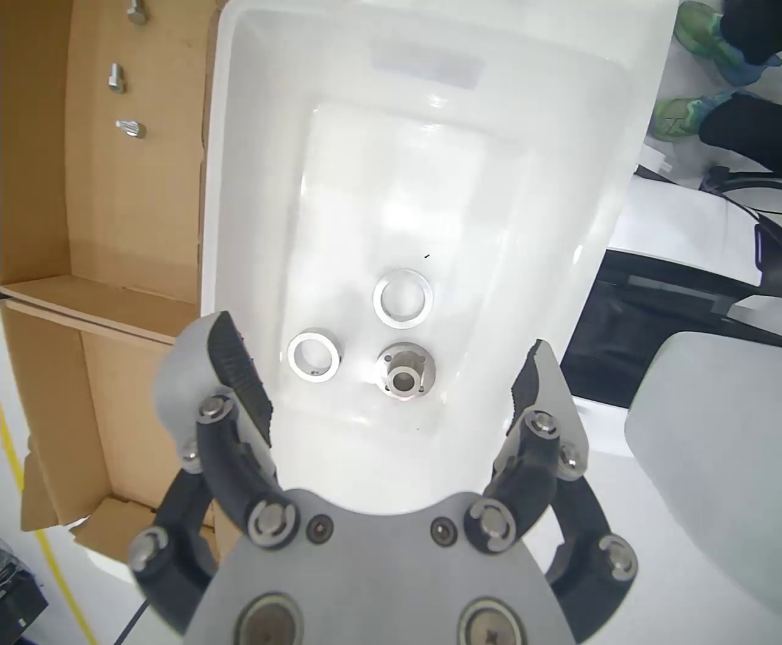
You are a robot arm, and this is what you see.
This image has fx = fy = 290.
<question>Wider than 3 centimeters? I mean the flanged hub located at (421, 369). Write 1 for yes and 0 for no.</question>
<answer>1</answer>
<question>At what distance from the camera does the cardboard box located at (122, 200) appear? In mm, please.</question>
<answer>260</answer>
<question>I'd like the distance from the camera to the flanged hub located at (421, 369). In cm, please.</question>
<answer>25.4</answer>
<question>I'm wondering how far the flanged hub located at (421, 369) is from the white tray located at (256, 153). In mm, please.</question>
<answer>226</answer>
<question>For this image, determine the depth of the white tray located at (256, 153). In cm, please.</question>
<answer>23.3</answer>
